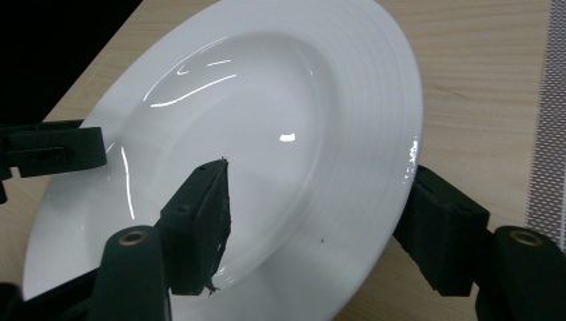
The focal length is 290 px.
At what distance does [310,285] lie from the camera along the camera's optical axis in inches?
2.99

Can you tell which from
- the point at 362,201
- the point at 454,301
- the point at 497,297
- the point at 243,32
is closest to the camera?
the point at 497,297

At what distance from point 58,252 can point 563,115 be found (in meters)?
0.282

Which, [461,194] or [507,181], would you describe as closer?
[461,194]

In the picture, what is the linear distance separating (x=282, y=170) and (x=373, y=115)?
0.181 ft

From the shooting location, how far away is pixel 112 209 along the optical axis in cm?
17.3

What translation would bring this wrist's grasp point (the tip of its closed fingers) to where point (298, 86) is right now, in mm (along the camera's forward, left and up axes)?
(32, 1, 43)

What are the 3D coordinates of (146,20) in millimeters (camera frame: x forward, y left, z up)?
(414, 196, 200)

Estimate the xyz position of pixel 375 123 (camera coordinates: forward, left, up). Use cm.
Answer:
(8.9, -2.9, 1.1)

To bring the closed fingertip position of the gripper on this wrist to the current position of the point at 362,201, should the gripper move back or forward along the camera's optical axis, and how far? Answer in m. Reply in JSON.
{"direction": "back", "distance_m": 0.031}

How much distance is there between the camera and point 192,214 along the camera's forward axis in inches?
2.68

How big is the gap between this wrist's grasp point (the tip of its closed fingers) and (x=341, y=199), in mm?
29

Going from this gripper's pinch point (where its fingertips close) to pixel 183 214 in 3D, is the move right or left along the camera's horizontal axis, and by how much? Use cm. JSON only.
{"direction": "left", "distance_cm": 3.2}

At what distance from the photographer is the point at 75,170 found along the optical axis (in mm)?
161

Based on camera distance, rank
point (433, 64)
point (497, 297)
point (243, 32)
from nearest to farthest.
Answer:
point (497, 297)
point (243, 32)
point (433, 64)

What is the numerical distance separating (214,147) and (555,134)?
182mm

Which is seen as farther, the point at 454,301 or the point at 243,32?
the point at 243,32

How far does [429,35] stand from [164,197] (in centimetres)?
21.3

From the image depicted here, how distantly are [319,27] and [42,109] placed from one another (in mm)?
477

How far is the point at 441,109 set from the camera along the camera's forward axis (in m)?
0.179

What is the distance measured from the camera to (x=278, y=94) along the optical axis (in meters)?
0.158

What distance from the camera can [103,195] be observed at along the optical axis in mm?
176

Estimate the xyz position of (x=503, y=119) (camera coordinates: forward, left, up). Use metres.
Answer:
(0.162, -0.124, 0.023)

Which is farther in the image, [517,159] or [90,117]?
[90,117]

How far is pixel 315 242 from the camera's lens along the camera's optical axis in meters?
0.082

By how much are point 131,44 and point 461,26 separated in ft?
1.268

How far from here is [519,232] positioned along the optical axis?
65mm
